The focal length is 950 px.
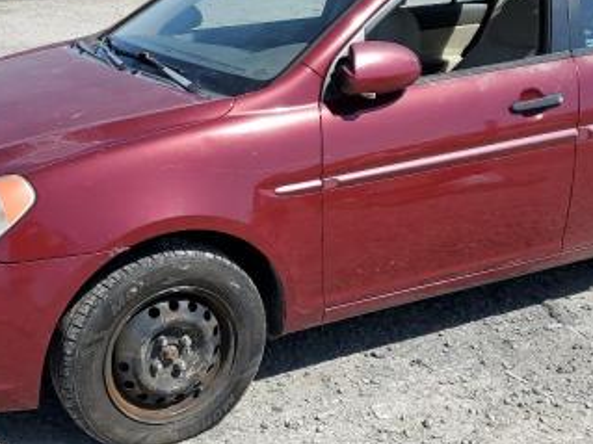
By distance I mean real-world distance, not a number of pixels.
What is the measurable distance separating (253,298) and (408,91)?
0.90 meters

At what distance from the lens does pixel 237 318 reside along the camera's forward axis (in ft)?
10.2

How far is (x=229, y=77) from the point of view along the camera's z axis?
331 centimetres

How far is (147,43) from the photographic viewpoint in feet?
12.7

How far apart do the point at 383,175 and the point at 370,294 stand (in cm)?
46

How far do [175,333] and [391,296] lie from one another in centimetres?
86

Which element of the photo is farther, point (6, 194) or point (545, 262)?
point (545, 262)

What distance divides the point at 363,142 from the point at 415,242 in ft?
1.50

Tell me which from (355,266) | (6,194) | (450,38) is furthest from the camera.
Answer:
(450,38)

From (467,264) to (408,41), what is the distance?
2.89 ft

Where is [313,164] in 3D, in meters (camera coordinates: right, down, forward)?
(0.06, -0.19, 3.11)

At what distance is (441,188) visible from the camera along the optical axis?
11.2ft

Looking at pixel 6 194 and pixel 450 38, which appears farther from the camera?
pixel 450 38

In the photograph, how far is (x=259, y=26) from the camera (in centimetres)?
378

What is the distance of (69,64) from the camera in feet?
12.4

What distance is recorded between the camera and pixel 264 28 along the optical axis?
3718mm

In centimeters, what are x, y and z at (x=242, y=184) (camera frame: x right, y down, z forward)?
(-17, -12, 300)

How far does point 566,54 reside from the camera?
12.1ft

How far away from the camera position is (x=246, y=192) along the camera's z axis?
301 centimetres

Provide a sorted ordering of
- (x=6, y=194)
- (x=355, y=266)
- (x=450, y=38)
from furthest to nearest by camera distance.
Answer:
(x=450, y=38) → (x=355, y=266) → (x=6, y=194)

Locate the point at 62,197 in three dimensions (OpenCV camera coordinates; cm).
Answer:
(-68, -7, 277)

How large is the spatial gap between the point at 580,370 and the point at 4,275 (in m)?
2.22

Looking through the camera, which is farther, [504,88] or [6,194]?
[504,88]
